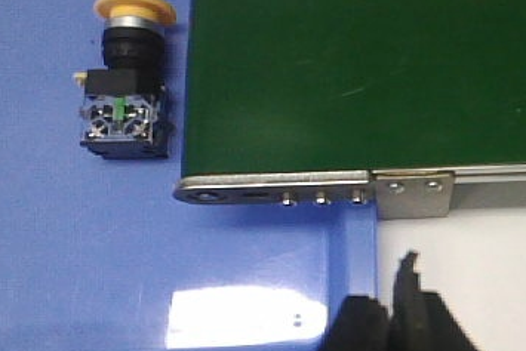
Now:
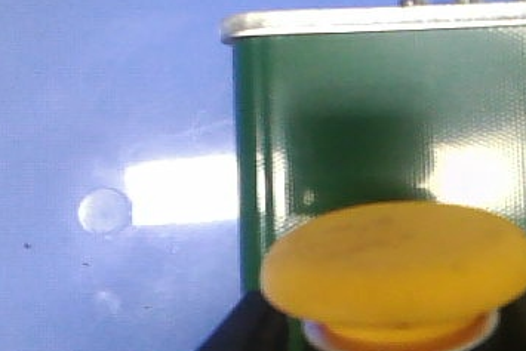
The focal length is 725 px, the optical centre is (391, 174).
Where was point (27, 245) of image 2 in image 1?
[75, 42]
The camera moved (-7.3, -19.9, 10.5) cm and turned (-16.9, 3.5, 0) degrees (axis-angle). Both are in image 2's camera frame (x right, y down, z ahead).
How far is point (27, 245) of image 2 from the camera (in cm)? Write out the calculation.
Same point in image 1: (75, 42)
Lens distortion: small
Corrected for the turn = (75, 42) rotated by (16.9, -3.5, 0) degrees = (-18, -207)
Disparity in y = -207 - 245 = -452 px
Pixels from centre = -207 - 174 = -381 px
Depth = (focal length × move down - pixels from centre × move ahead) / disparity = (725 × (-19.9) - (-381) × 10.5) / (-452) = (-14427.5 - (-4000.5)) / (-452) = -10427 / (-452) = 23.1 cm
